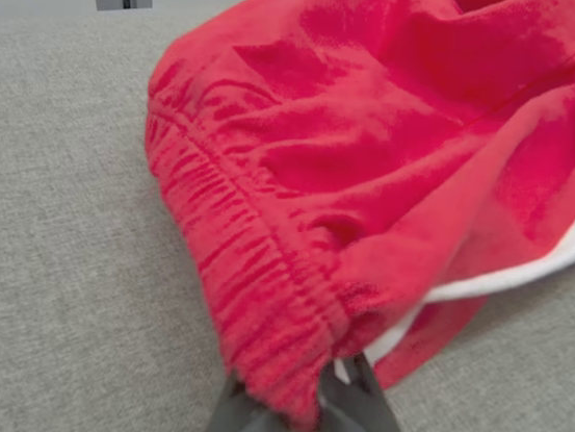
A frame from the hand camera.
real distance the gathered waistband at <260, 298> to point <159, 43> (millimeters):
214
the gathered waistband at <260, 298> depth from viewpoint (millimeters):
92
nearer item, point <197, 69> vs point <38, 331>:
point <38, 331>
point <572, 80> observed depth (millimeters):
200
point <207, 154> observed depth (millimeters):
128
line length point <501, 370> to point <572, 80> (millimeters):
126
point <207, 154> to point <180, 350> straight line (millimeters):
49
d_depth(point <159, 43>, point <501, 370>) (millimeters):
136
